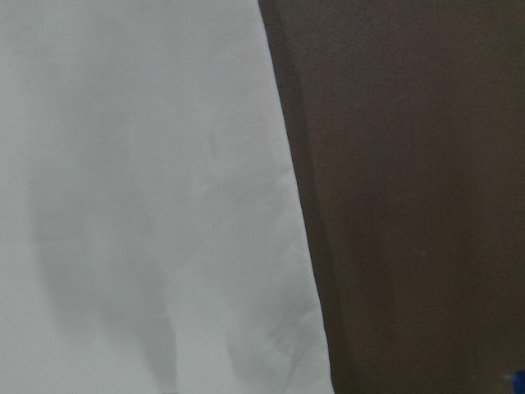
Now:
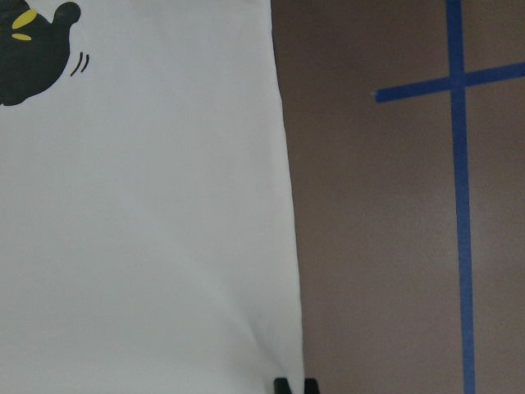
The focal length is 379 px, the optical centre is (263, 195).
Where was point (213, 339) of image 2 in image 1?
out of view
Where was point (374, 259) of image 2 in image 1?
out of view
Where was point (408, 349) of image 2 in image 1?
out of view
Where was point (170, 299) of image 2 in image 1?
out of view
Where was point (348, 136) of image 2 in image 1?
out of view
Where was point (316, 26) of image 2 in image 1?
[398, 245]
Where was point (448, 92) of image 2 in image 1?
out of view
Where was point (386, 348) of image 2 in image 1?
out of view
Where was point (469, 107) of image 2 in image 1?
out of view
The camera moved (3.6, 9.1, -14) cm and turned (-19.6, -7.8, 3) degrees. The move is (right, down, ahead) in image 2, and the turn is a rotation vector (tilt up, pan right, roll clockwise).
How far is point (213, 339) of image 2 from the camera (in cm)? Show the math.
In image 1: out of view, so can't triangulate
Depth: about 31.8 cm
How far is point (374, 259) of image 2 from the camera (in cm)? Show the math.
In image 1: out of view, so can't triangulate
Depth: about 32.4 cm
